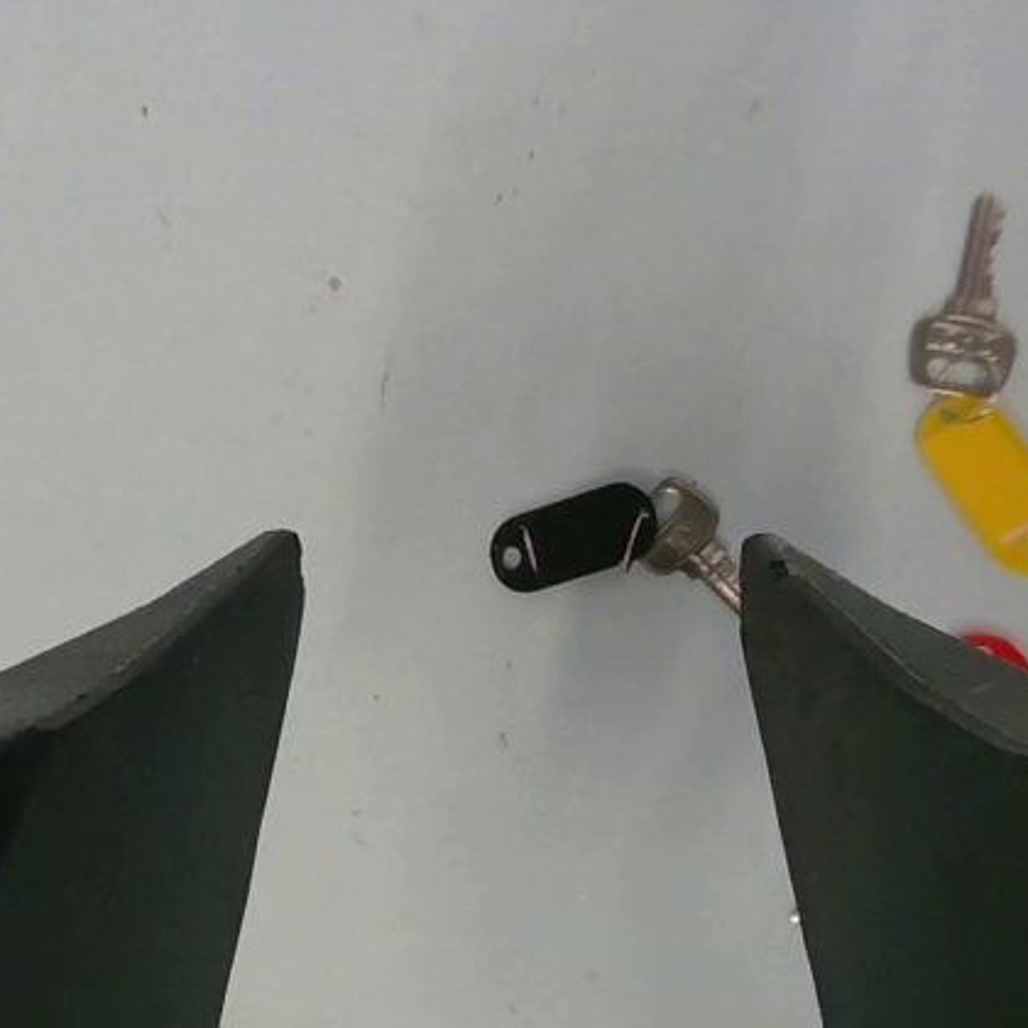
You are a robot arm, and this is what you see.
Question: A point further along the ray from the yellow key @ (980, 458) past the black key @ (593, 532) lies on which side of the black key @ (593, 532), left or right?
Answer: left

Question: After a horizontal flip of the picture, which one should I tell a viewer is the rightmost, the yellow key @ (980, 458) or the black key @ (593, 532)?
Answer: the black key

